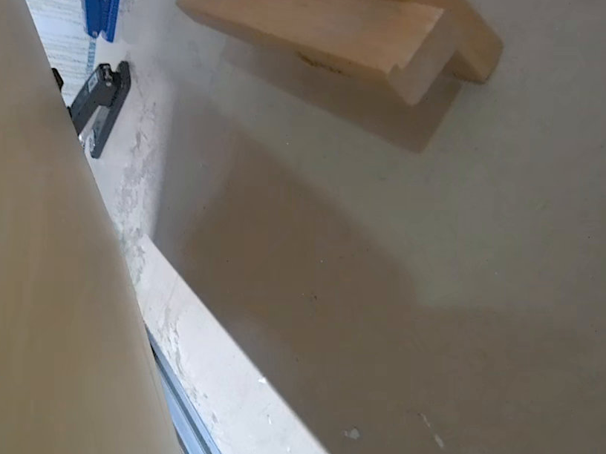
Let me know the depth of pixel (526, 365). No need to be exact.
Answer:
21 cm.
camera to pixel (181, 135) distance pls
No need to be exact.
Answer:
44 cm.
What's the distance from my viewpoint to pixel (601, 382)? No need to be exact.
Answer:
19 cm.
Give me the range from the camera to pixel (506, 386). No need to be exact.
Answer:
21 cm.
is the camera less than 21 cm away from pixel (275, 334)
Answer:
No.
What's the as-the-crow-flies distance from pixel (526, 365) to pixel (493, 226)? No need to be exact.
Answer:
5 cm.
